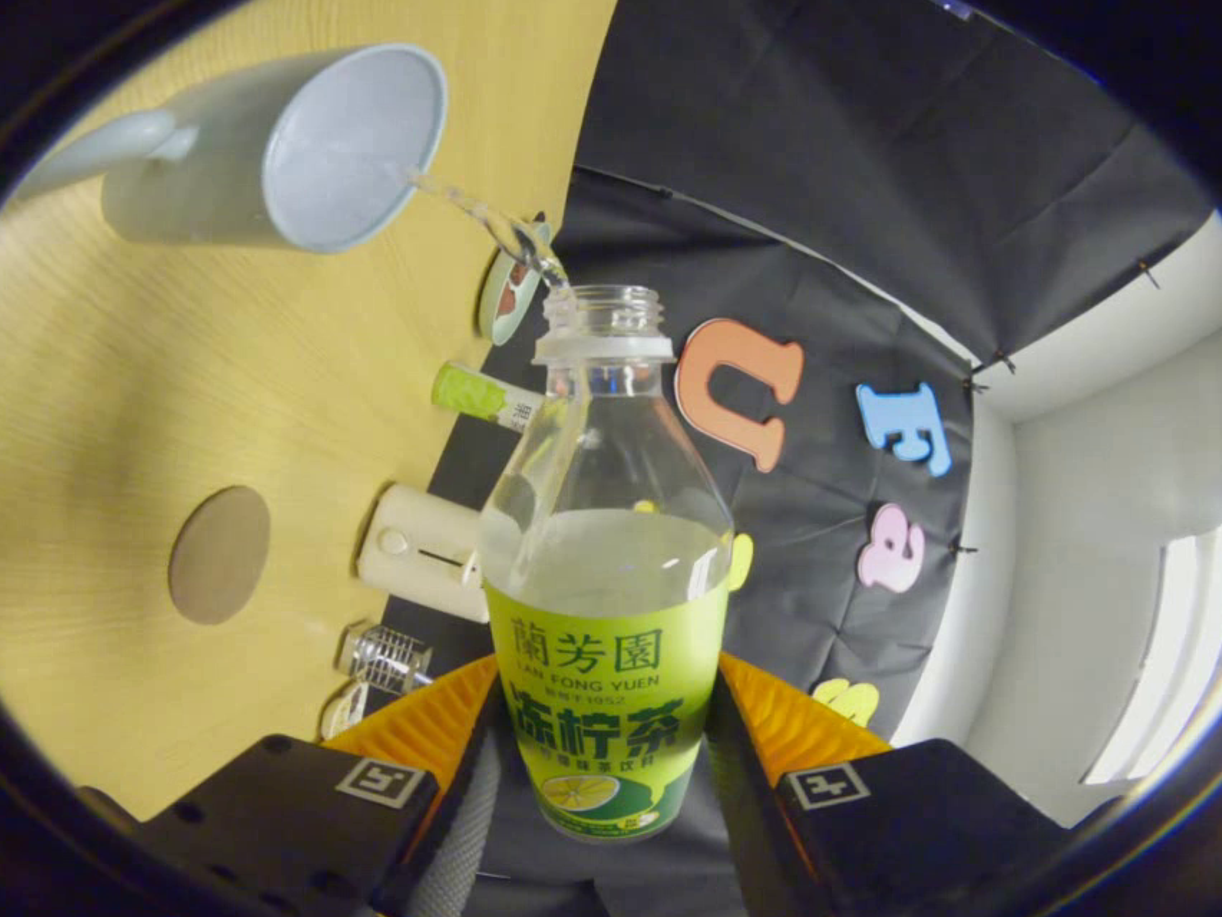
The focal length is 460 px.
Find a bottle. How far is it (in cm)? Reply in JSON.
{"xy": [605, 531], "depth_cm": 9.3}
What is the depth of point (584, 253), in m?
0.836
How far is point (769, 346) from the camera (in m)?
0.927
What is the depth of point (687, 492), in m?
0.100
